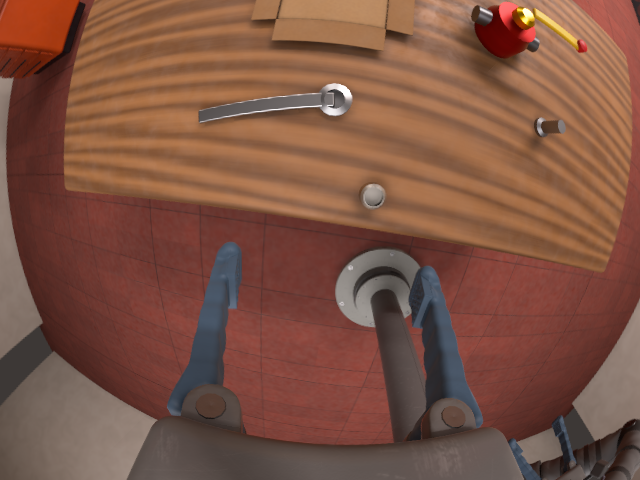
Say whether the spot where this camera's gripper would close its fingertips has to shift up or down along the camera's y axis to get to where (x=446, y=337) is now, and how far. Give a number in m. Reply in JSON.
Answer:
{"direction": "down", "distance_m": 0.022}

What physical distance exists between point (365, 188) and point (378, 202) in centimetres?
4.2

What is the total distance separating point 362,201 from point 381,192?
0.043m

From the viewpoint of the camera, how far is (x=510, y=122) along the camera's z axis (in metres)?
0.356

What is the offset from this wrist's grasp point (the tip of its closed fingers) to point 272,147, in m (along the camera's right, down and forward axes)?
(-0.092, -0.190, 0.241)

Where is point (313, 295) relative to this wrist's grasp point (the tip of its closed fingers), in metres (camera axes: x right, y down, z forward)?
(-0.046, 0.316, 1.313)

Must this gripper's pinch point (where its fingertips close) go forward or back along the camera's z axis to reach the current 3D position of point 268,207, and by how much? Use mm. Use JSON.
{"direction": "forward", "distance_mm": 279}

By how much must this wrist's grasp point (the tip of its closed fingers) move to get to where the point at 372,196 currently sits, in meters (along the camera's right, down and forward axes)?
(0.087, -0.102, 0.254)

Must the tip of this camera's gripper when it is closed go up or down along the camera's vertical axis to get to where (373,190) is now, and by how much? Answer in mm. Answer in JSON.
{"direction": "up", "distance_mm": 112}

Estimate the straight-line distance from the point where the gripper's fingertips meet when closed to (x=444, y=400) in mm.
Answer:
120

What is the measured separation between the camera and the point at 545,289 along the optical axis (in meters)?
1.372

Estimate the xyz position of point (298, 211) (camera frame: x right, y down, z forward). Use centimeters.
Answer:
(-4.0, -5.3, 45.2)

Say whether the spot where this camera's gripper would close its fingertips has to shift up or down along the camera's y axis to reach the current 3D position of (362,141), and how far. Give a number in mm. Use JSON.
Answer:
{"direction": "up", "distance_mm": 196}

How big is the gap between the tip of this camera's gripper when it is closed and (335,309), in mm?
1402

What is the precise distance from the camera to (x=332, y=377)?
1733 millimetres

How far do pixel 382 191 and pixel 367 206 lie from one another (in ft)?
0.121

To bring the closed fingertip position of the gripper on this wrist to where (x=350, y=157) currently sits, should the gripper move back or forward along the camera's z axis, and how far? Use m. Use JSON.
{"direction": "forward", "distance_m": 0.238}

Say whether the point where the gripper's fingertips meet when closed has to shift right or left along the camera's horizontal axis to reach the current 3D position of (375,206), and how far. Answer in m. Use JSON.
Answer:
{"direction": "right", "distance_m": 0.090}

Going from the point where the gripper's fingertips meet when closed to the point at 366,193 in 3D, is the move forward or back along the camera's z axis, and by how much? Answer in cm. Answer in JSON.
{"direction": "forward", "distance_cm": 25.3}

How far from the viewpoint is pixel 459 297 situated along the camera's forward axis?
4.697 ft
